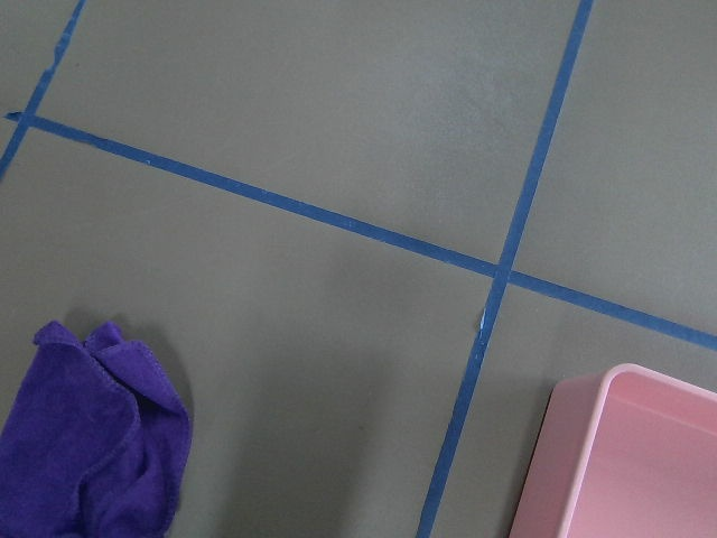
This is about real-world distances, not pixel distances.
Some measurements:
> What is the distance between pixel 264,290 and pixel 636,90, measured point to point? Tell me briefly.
From pixel 264,290 to pixel 636,90 it is 328 mm.
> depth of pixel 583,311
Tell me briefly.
The scene depth at pixel 583,311 is 376 mm.
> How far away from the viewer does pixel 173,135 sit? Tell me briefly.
Pixel 173,135 appears at a camera distance of 414 mm.
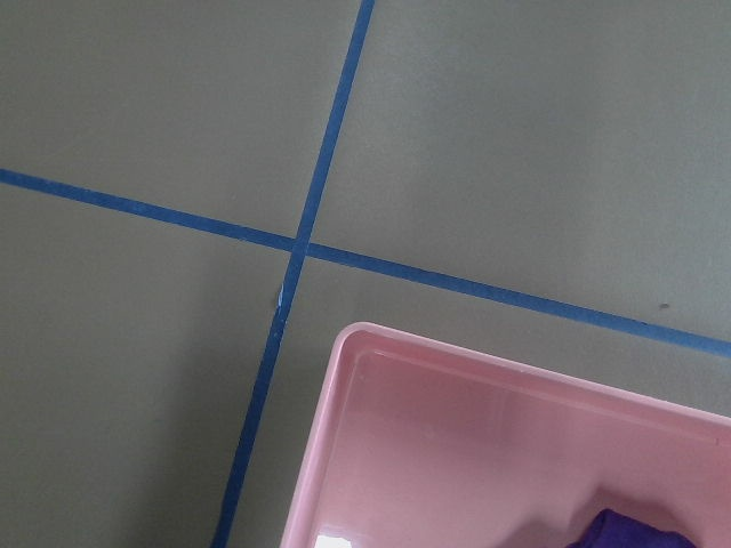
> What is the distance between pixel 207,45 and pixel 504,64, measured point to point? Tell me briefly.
From pixel 207,45 to pixel 504,64 it is 226 mm.
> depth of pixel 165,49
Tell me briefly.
The scene depth at pixel 165,49 is 401 mm.
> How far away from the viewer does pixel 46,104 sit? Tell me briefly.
Pixel 46,104 appears at a camera distance of 394 mm.
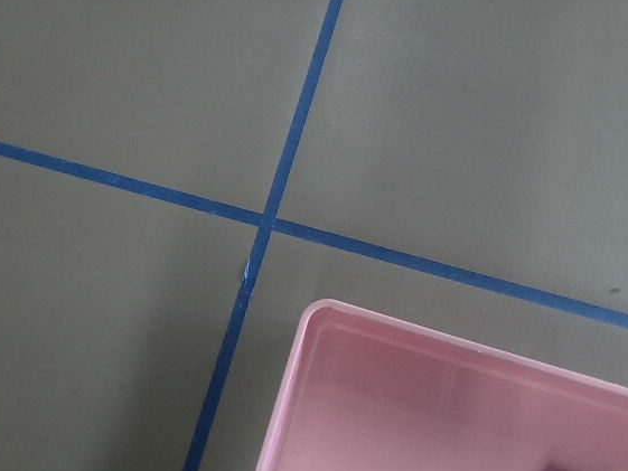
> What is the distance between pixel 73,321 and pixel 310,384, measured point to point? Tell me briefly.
From pixel 73,321 to pixel 310,384 it is 174 mm.
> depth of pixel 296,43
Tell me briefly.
The scene depth at pixel 296,43 is 410 mm.
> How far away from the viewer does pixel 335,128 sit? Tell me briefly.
Pixel 335,128 appears at a camera distance of 397 mm.
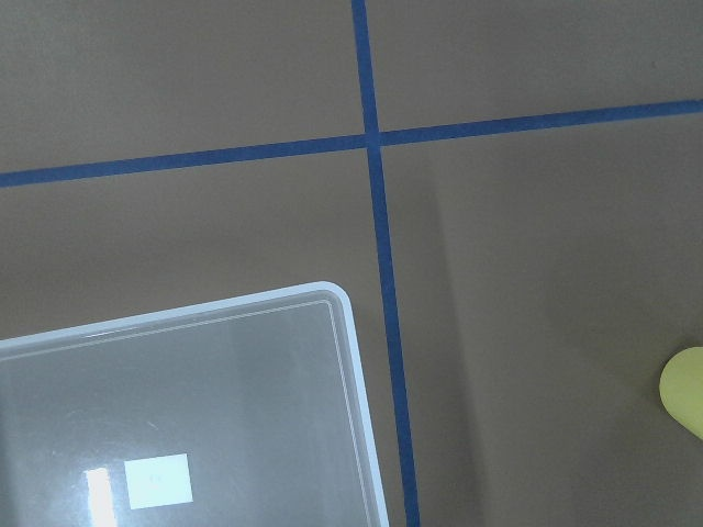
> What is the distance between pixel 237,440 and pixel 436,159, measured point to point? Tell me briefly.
From pixel 237,440 to pixel 436,159 it is 245 mm.
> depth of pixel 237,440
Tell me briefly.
The scene depth at pixel 237,440 is 364 mm.
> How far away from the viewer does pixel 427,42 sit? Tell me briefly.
Pixel 427,42 appears at a camera distance of 364 mm.
